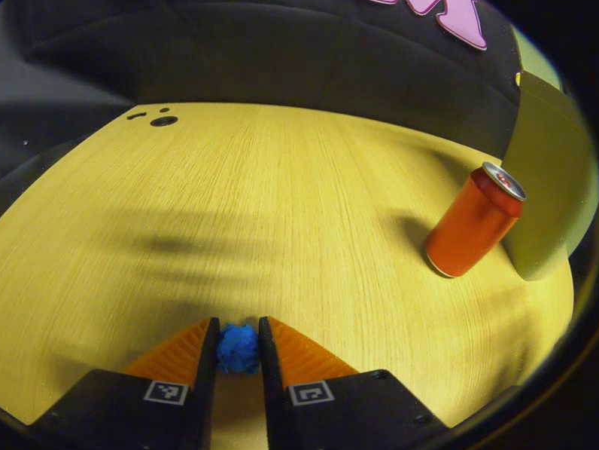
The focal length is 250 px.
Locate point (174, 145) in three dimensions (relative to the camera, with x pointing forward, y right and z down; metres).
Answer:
(0.284, -0.167, -0.126)

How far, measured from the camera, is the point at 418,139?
0.480 metres

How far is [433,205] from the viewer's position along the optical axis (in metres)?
0.300

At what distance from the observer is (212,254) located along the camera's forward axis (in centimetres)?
17.7

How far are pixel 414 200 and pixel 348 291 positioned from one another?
0.612ft

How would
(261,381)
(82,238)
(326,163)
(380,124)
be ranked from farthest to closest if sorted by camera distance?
(380,124) > (326,163) > (82,238) > (261,381)

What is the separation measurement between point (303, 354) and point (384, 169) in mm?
310

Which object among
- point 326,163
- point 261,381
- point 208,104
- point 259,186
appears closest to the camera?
point 261,381

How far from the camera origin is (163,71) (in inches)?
12.80

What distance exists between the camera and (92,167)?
0.722ft

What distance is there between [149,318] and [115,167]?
0.227m

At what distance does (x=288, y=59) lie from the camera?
0.346m

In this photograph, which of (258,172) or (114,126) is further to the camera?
(114,126)

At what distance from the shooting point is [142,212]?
18.8 centimetres

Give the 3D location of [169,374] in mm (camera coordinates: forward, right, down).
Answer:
(71, -47, 72)

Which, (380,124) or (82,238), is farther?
(380,124)

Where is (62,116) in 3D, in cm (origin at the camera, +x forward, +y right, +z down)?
(27.6, -48.9, -27.6)

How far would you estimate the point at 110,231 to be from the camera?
16.4 centimetres

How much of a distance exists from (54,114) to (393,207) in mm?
669

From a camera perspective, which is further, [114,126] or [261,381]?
[114,126]

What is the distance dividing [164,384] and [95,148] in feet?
1.267

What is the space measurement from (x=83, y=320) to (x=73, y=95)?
0.532m

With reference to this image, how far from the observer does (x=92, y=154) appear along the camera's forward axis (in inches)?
9.51
